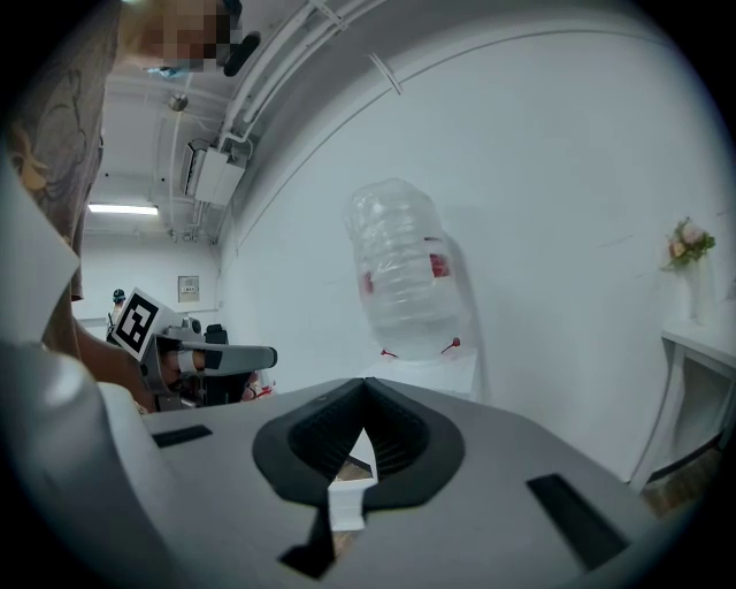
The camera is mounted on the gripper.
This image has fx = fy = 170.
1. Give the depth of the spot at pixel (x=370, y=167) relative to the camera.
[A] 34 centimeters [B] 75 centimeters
B
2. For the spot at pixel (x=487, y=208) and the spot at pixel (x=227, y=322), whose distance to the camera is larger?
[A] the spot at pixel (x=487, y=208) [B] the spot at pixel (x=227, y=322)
B
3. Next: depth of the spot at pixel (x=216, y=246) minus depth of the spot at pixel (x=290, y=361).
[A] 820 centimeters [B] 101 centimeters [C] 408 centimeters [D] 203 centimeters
D
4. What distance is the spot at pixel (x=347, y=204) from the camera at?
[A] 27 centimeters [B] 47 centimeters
B
